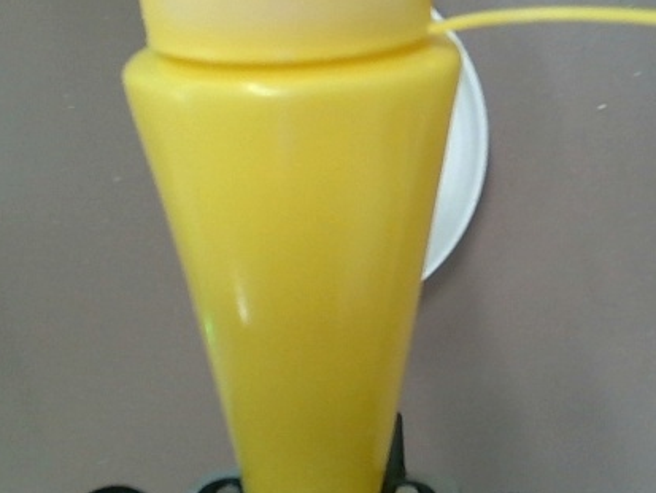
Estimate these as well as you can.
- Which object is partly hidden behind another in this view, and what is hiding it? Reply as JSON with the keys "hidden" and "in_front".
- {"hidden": "white plate-like object", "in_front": "yellow bottle"}
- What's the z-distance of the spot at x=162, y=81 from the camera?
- About 70 mm.
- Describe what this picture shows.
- A large yellow plastic bottle fills the middle of the view, partly hiding a round white object on a plain grey-brown surface, with bits of dark hardware at the bottom edge.
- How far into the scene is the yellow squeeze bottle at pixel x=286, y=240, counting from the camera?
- About 73 mm.
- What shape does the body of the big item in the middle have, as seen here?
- Tapered, narrowing toward the bottom of the picture
